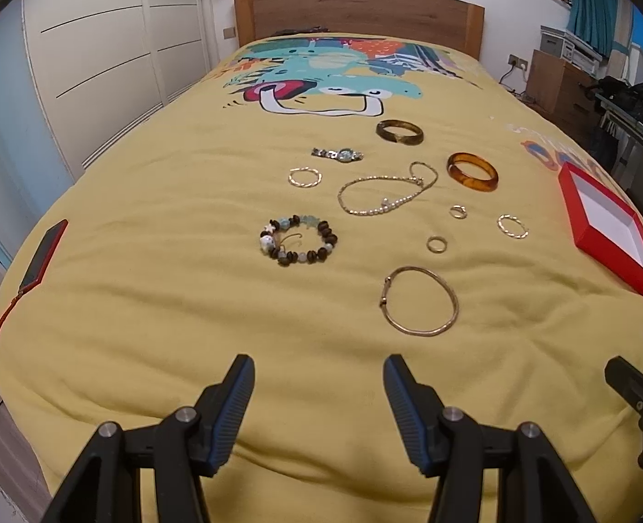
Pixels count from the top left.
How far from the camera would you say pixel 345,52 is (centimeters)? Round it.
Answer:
about 106 centimeters
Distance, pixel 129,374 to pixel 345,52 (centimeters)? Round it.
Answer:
about 143 centimeters
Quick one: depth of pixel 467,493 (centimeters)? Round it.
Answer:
about 4 centimeters
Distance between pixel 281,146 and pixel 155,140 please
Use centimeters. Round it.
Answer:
about 34 centimeters
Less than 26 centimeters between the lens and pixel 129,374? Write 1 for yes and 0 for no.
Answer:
1
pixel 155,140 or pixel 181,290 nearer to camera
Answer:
pixel 181,290
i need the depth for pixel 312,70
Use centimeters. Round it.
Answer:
about 80 centimeters
